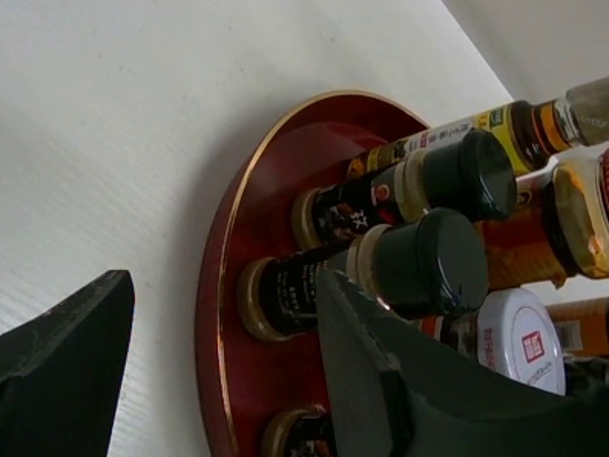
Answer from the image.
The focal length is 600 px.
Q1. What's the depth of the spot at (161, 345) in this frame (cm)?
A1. about 24.4cm

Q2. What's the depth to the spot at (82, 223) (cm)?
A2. about 22.9cm

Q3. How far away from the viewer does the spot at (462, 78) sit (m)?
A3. about 0.540m

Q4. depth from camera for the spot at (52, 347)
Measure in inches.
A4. about 3.6in

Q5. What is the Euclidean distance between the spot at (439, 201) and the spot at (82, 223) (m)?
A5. about 0.149m

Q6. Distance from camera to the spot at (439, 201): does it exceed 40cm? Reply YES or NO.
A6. NO

